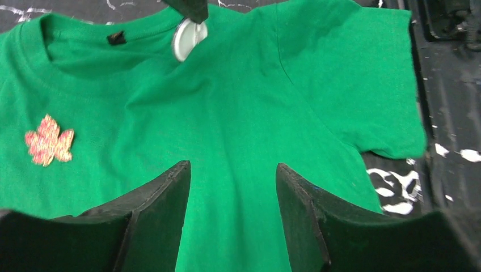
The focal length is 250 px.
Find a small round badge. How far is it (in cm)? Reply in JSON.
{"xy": [191, 31], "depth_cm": 20.8}
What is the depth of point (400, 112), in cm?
24.2
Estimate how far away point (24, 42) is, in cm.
24.2
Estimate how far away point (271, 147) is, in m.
0.23
